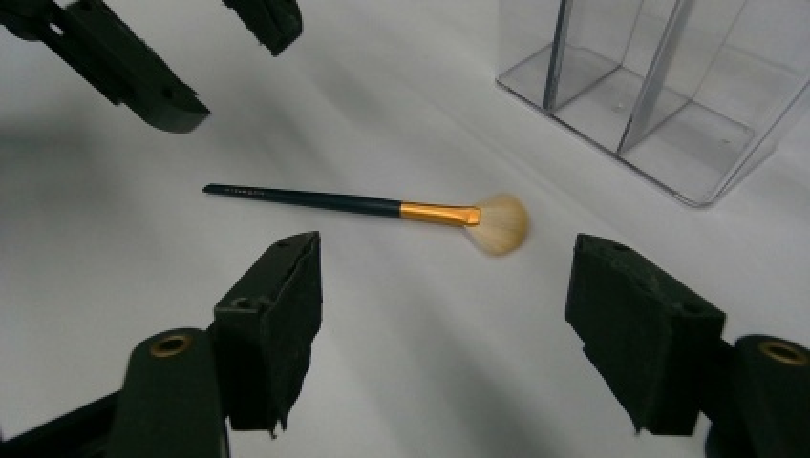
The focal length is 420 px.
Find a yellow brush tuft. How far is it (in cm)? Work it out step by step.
Position in the image: (499, 233)
Edge pixels: (478, 244), (519, 202)
Size in pixels = sqrt((519 - 478)^2 + (244 - 202)^2) = 59 px
True size: about 2.5 cm
Distance from the camera = focal length * true size / size in pixels = 420 * 2.5 / 59 = 17.8 cm
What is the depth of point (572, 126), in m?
0.20
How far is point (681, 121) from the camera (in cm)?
19.2
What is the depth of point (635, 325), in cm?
7.5
